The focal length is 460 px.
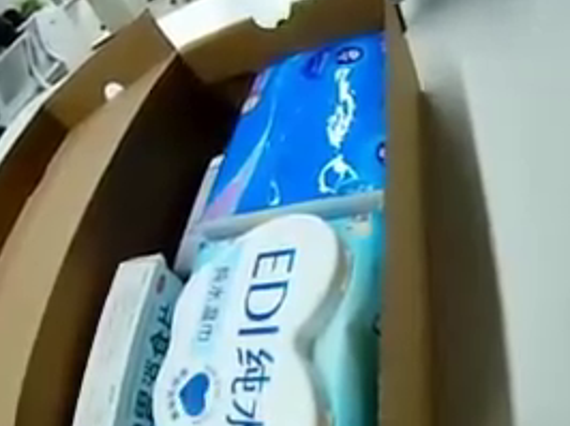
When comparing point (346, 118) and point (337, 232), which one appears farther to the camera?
point (346, 118)

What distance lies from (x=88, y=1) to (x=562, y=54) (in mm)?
4466

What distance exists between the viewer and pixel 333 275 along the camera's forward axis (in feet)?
0.50

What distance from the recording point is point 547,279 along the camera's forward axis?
6.97 inches

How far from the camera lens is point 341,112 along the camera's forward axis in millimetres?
217

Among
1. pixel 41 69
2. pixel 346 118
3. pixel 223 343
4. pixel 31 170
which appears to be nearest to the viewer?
pixel 223 343

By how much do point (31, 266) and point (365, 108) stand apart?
0.20 metres

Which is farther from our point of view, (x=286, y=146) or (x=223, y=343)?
(x=286, y=146)

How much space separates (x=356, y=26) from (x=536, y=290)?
0.18 m

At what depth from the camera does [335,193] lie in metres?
0.19

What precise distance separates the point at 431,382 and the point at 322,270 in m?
0.07

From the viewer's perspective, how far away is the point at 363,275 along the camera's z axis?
0.16m

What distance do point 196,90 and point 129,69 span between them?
6.3 centimetres

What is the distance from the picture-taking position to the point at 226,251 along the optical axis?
0.607 ft

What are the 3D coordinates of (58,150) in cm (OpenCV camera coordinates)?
(-19.9, -5.7, 35.6)

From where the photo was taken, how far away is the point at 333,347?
140mm

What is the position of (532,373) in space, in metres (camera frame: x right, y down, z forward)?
(0.099, 0.065, 0.155)

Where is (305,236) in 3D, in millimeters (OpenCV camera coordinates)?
(8, 9, 168)

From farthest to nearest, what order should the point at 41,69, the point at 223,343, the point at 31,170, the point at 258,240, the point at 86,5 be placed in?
the point at 86,5
the point at 41,69
the point at 31,170
the point at 258,240
the point at 223,343

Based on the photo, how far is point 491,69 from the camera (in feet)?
0.94

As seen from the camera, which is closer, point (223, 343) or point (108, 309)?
point (223, 343)

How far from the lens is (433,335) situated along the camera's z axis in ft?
0.60
